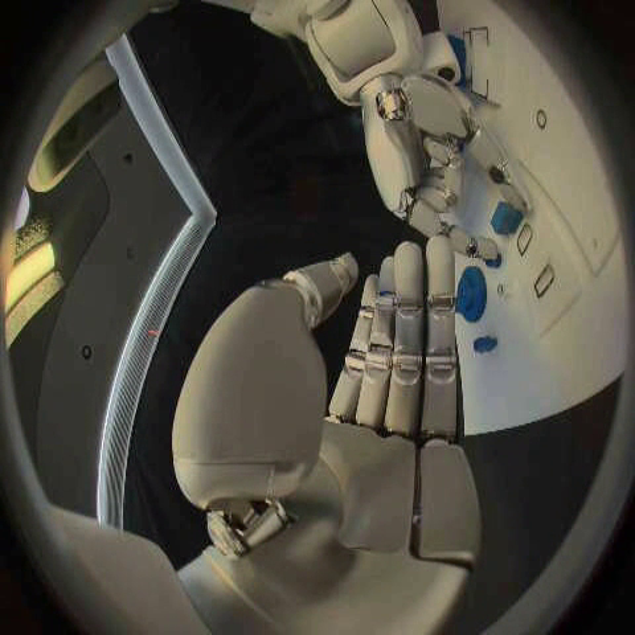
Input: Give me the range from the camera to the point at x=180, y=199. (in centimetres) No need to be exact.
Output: 104 cm or so.
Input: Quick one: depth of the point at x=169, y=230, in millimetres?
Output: About 985 mm from the camera.
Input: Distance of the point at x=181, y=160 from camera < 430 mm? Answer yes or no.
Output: no
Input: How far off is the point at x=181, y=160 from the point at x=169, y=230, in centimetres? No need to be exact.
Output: Just about 48 cm.
